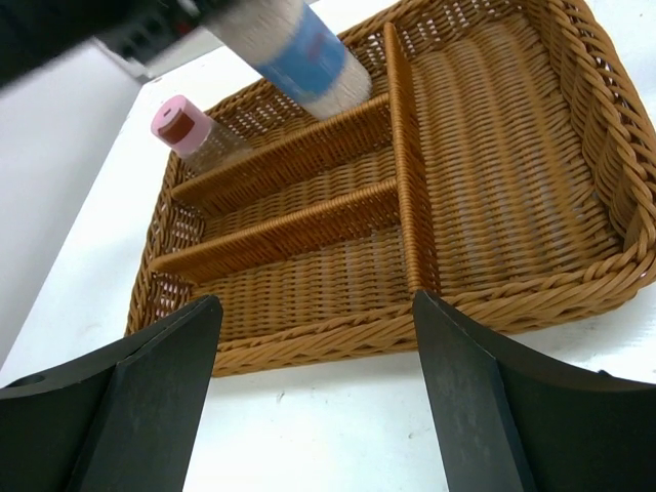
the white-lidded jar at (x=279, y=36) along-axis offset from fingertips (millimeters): 209
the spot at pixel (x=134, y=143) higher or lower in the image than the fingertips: higher
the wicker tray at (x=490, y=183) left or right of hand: right
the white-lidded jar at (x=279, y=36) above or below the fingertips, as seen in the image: above
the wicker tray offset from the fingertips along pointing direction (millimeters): 139
